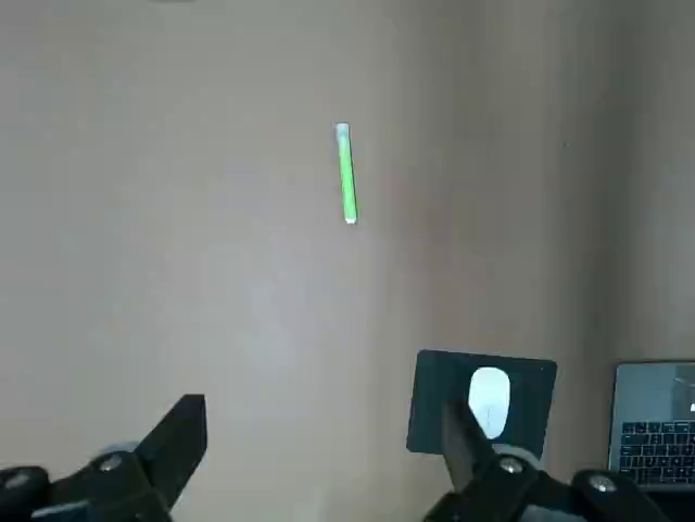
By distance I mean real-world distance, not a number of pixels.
As the crow flies, the point at (x=21, y=451) to the point at (x=185, y=250) is 41.0 cm.
A straight line from the point at (x=258, y=71) to the point at (x=344, y=193) would be 19.7 cm long.
The Euclidean distance from the point at (x=177, y=443) to the point at (x=313, y=159) measures 49.7 cm.
